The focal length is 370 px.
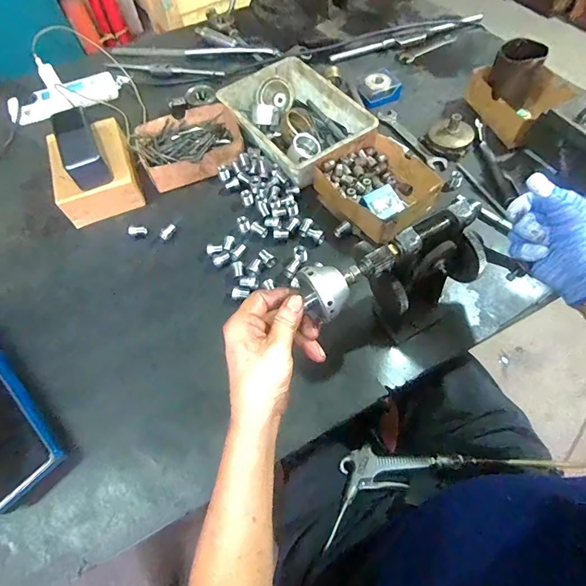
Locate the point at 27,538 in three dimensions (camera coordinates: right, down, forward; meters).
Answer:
(-0.282, 0.261, 0.396)

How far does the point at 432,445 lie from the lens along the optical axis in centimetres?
57.2

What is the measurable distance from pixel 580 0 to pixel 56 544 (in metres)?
2.98

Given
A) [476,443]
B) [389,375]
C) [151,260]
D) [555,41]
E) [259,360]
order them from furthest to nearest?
1. [555,41]
2. [151,260]
3. [476,443]
4. [389,375]
5. [259,360]

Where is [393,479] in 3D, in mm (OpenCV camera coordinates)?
(137, 255, 511)

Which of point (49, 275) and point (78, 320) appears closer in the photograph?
point (78, 320)

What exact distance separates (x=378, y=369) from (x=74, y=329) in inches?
15.84

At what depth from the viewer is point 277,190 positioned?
61.1 centimetres

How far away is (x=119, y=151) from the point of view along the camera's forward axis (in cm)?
61.8

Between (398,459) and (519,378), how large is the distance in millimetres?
718

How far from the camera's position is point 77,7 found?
1771 millimetres

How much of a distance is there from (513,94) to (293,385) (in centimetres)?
72.1

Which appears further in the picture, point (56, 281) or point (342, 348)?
point (56, 281)

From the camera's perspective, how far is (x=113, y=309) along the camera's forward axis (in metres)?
0.52

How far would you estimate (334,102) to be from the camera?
2.164 ft

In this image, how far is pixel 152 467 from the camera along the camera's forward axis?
42.5cm

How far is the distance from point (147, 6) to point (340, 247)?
6.711ft

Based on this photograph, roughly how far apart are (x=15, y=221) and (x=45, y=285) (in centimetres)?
15.9

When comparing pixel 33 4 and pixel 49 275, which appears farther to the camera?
pixel 33 4

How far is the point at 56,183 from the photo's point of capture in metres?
0.58

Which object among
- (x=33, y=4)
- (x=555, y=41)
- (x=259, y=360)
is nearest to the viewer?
(x=259, y=360)

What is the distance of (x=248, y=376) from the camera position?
0.30 m

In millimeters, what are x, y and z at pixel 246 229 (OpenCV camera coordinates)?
(-73, -98, 580)
